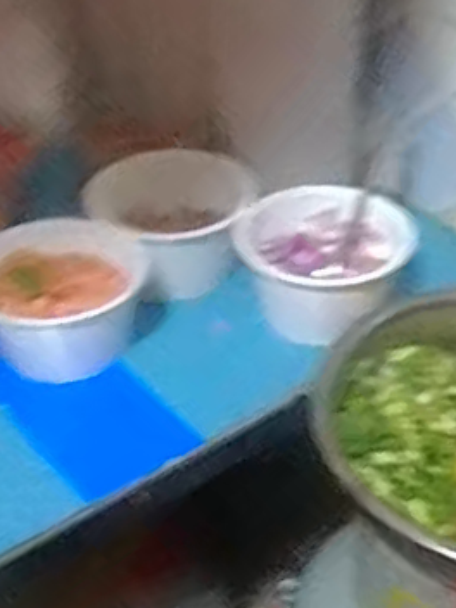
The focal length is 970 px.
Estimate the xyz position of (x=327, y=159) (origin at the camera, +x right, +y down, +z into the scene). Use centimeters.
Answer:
(12.3, -17.6, 121.2)

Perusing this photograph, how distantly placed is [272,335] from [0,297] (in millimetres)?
272

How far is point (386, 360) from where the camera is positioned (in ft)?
3.199

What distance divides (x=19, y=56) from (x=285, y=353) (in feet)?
1.672

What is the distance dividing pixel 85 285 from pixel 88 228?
0.060 metres

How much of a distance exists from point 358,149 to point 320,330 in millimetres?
287

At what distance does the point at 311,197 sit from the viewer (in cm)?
104.5

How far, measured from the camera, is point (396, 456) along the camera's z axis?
2.885ft

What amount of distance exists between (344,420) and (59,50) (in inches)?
24.64

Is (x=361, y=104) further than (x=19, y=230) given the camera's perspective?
Yes

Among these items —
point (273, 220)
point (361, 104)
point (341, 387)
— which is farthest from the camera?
point (361, 104)

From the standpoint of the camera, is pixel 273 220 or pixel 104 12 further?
pixel 104 12

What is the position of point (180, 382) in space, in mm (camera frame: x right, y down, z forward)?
(-49, 82, 1007)

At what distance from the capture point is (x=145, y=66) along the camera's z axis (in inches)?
49.41

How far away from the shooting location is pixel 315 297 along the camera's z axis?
99.2 cm

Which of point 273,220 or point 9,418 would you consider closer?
point 9,418

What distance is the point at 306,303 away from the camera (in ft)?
3.256

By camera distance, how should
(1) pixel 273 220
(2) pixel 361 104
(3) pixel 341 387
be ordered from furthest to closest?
(2) pixel 361 104 → (1) pixel 273 220 → (3) pixel 341 387

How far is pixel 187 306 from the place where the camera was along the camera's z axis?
1.004 metres

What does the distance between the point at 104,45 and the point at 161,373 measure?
466 millimetres

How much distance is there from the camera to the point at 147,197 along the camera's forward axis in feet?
3.669

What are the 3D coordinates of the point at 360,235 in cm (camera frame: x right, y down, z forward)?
(14.1, -7.2, 103.7)

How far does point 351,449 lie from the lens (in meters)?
0.874
